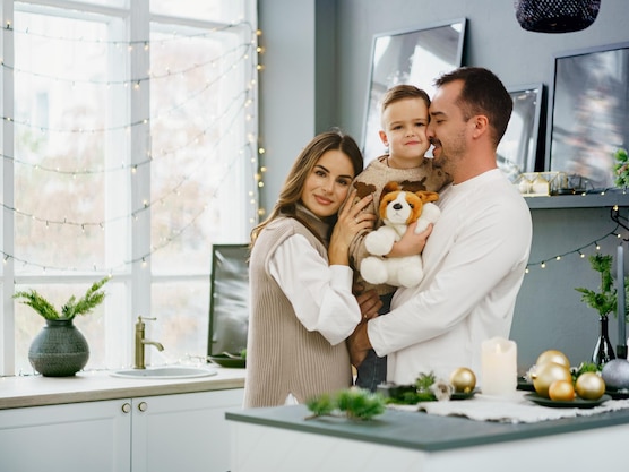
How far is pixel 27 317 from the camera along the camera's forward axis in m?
5.04

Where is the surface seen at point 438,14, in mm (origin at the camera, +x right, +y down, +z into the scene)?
(576, -1031, 5141)

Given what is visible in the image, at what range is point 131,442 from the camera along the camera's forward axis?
4460mm

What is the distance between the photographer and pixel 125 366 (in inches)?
209

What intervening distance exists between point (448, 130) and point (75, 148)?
2.56m

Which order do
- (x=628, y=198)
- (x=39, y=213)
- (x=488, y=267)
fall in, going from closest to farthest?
(x=488, y=267)
(x=628, y=198)
(x=39, y=213)

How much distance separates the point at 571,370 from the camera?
126 inches

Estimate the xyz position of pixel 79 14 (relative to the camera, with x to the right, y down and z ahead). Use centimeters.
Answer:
(-112, -106, 528)

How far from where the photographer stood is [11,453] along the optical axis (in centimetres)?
416

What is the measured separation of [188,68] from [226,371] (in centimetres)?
160

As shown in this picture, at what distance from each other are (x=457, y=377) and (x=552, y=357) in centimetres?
25

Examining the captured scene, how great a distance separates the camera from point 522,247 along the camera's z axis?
3.08 metres

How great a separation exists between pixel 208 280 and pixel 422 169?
2485 millimetres

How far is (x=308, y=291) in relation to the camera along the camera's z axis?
3.06 m

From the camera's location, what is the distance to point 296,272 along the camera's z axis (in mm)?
3092

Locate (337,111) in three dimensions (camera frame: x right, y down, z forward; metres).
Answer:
(0.12, -0.64, 5.66)

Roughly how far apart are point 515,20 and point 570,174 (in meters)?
0.79

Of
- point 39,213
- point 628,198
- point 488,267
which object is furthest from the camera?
point 39,213

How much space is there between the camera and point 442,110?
10.6 feet

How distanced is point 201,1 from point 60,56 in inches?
33.1

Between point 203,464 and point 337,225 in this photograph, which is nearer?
point 337,225

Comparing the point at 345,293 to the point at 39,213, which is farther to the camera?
the point at 39,213

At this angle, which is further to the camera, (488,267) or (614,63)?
(614,63)
